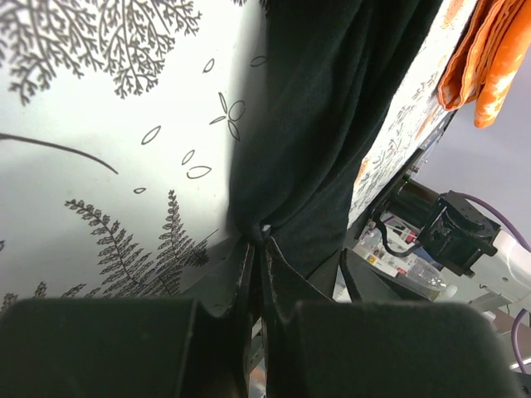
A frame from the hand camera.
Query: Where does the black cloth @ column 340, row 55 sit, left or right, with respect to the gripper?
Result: right
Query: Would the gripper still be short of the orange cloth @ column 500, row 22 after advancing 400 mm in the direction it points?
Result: No
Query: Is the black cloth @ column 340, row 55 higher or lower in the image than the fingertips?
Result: Higher
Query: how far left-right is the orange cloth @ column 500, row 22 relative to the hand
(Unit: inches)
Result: right: 8.7
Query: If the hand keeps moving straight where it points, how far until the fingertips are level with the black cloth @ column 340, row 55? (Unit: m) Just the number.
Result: 0.016
